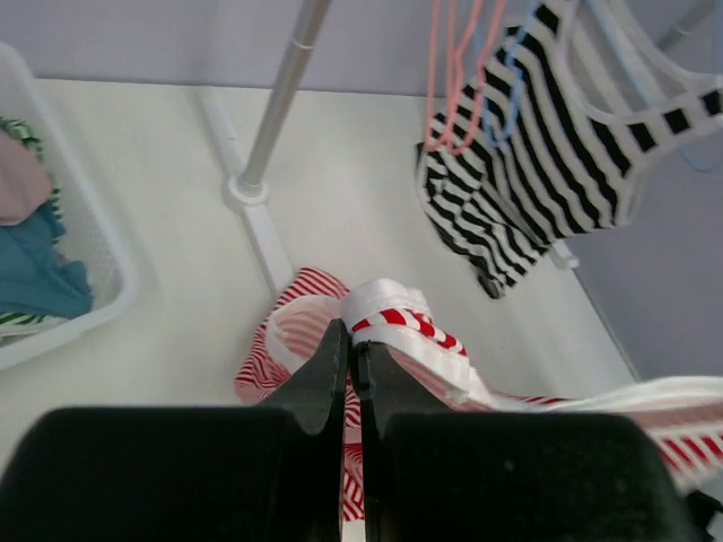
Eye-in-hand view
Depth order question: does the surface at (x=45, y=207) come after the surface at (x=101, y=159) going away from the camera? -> No.
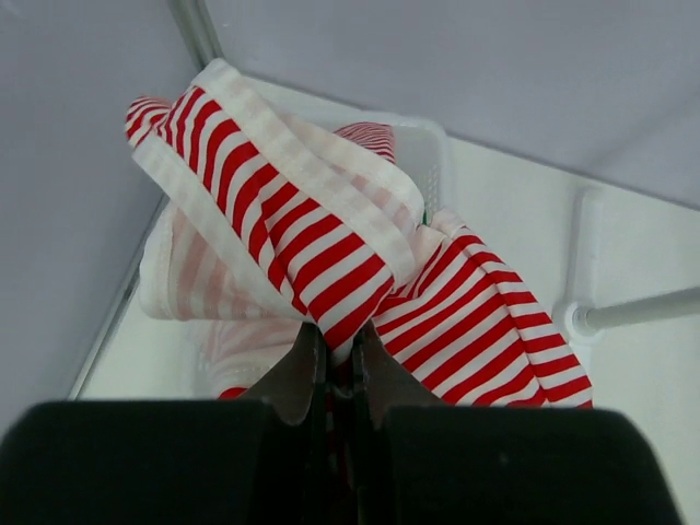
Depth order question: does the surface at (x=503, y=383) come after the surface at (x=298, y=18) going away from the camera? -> No.
